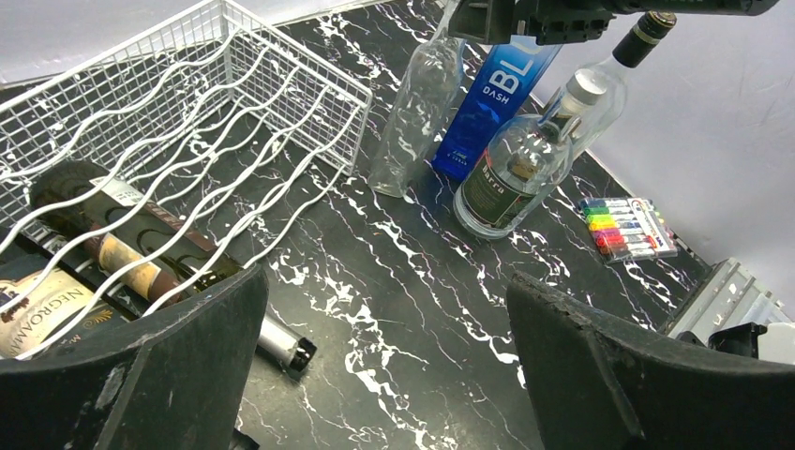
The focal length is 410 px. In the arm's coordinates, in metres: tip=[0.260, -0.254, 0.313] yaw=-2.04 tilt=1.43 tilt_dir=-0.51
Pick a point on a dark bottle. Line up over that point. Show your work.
Dark bottle: at (56, 300)
Going straight down, the gripper lands at: (306, 399)
Offset right in the image: about -0.205 m
Offset up in the image: about 0.051 m
Image right, in the arm's axes = (cos(yaw), sin(yaw)) = (cos(-2.04), sin(-2.04)) = (-0.452, -0.892)
Image up, in the arm's axes = (-sin(yaw), cos(yaw)) = (0.892, -0.452)
Move = offset right * image right + offset up * image up = -0.205 * (-0.452, -0.892) + 0.051 * (0.892, -0.452) = (0.138, 0.160) m
New position = tip + move = (0.260, -0.254) + (0.138, 0.160) = (0.398, -0.094) m
Length of the move = sqrt(0.138^2 + 0.160^2) = 0.211 m
Lined up before moving (within 0.02 m)? 0.211 >= 0.02, so no
